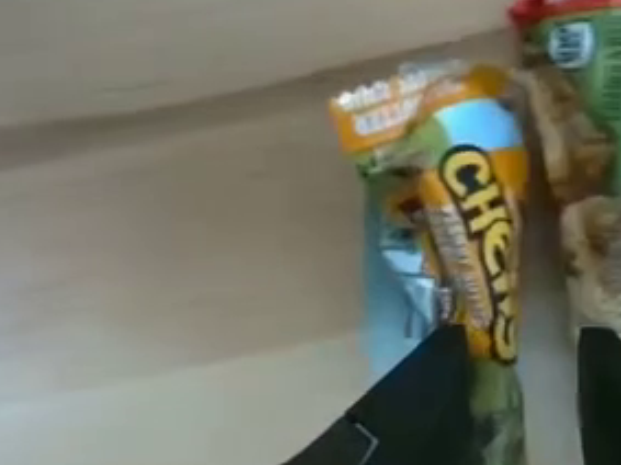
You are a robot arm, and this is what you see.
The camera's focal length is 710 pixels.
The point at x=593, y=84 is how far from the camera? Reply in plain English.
The point at x=593, y=84 sits about 10.9 cm away.
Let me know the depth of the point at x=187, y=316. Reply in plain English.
14.4 cm, roughly.
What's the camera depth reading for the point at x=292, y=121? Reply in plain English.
13.3 cm or so.
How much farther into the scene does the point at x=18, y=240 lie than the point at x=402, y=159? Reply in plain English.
Estimated 3.1 cm.
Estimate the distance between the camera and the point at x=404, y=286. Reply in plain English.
Depth: 11.6 cm.
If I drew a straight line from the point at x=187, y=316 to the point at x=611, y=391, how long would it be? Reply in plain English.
I'd say 8.7 cm.
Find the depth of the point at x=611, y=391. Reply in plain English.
The point at x=611, y=391 sits about 8.0 cm away.
